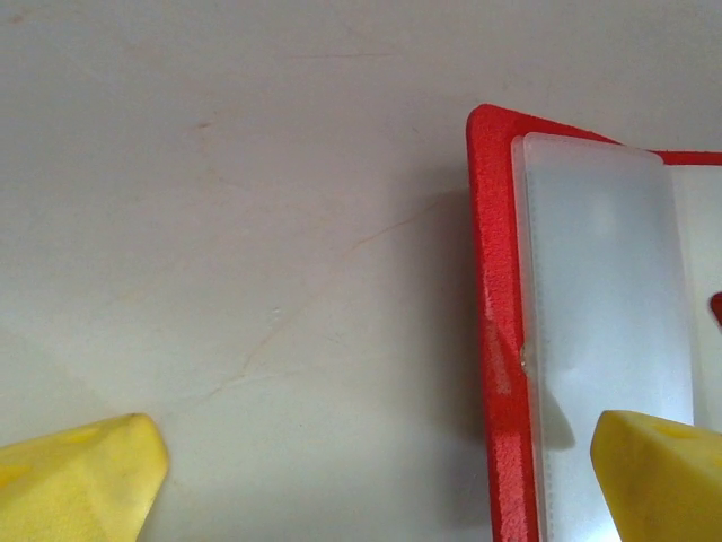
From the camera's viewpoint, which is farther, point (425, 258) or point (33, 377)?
point (425, 258)

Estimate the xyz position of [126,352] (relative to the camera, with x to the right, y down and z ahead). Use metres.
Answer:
(-0.048, 0.017, 0.091)

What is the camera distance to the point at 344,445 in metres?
0.101

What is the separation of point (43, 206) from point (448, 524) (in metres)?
0.115

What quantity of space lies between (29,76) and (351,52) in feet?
0.230

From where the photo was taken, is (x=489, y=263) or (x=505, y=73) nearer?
(x=489, y=263)

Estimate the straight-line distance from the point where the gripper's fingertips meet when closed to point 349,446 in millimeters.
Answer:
11

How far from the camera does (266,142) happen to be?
103mm

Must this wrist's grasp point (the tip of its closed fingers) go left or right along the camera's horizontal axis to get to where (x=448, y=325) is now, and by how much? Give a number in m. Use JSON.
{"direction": "right", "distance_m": 0.020}

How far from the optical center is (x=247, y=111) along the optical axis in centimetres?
10.2

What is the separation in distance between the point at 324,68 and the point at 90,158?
5.7 cm

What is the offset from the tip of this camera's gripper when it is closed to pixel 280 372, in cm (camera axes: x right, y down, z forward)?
(-2.0, -1.2, 0.5)

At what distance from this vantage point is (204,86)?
0.328 feet

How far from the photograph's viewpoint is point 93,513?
0.254 ft

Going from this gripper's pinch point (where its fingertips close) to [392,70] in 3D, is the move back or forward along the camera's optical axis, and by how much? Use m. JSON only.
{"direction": "forward", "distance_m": 0.019}

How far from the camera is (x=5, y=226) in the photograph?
0.087 m

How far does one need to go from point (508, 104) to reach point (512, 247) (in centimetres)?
5.1

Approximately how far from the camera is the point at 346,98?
0.109 metres

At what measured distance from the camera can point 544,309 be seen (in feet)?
0.310

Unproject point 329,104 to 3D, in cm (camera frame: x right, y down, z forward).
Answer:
(-0.8, -4.0, 10.7)

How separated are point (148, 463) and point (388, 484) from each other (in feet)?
0.173

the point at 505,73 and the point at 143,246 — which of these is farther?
the point at 505,73

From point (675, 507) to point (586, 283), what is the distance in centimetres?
4.7

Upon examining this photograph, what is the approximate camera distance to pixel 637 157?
0.115 metres

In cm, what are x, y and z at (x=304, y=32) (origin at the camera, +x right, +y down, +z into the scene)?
(-1.4, -5.8, 10.7)
